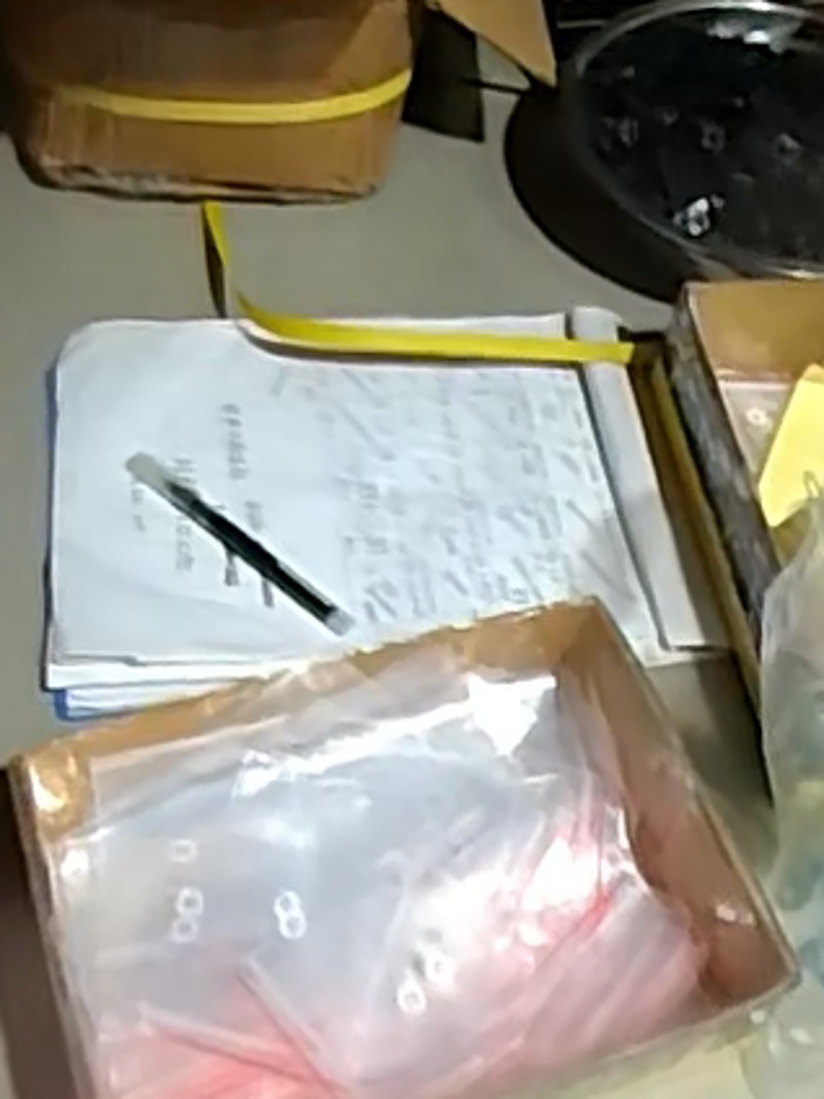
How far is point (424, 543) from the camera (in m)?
0.719
